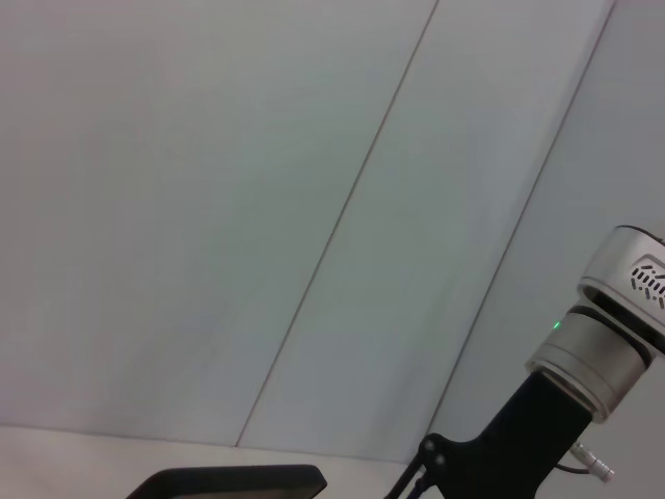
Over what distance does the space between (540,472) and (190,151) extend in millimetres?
354

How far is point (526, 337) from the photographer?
0.879 meters

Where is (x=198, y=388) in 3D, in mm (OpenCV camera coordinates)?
(-117, 126, 588)

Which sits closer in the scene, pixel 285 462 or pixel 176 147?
pixel 176 147

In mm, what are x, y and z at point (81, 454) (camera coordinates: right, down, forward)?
(-185, 154, 486)

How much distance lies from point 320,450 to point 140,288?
34.5 centimetres

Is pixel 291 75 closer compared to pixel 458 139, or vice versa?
pixel 291 75

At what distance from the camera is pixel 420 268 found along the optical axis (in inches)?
30.86

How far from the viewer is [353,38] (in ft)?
1.970

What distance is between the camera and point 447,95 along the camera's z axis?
0.726 m

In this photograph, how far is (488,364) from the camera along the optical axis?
89.6 centimetres

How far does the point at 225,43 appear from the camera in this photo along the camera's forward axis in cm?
50.6

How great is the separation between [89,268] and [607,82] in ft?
2.571

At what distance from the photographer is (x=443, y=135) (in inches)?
29.12

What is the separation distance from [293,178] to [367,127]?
0.106m

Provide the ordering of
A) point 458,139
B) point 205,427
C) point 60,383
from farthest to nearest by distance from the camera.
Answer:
1. point 458,139
2. point 205,427
3. point 60,383

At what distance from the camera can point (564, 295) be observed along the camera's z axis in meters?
0.868

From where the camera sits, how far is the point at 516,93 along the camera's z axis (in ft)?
2.713

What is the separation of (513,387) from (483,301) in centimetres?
12.6

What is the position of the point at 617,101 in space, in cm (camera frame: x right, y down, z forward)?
(41.7, -21.6, 91.2)

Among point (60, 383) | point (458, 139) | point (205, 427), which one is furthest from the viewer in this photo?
point (458, 139)

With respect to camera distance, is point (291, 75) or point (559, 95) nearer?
point (291, 75)

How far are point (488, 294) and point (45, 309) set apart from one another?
2.092 ft
